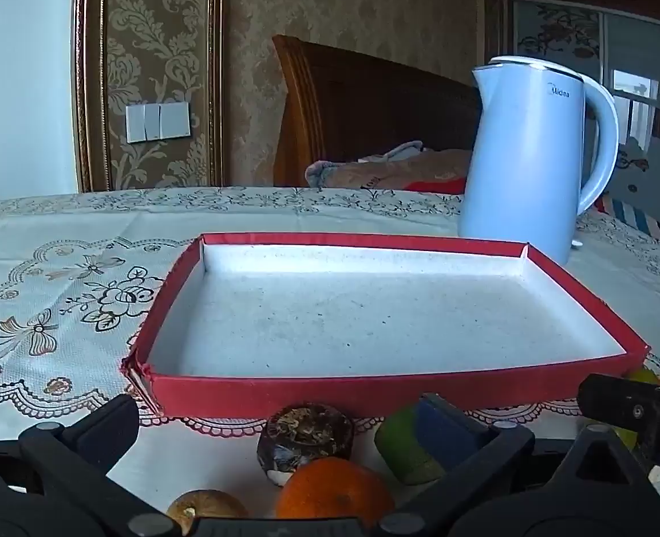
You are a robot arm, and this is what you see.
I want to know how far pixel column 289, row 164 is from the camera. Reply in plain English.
Roughly 127.7 centimetres.

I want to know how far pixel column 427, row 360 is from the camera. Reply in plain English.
Roughly 26.6 centimetres.

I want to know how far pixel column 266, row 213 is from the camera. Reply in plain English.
Roughly 54.3 centimetres.

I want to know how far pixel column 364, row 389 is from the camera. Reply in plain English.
Roughly 20.2 centimetres.

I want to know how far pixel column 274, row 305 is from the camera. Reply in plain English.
Roughly 31.6 centimetres.

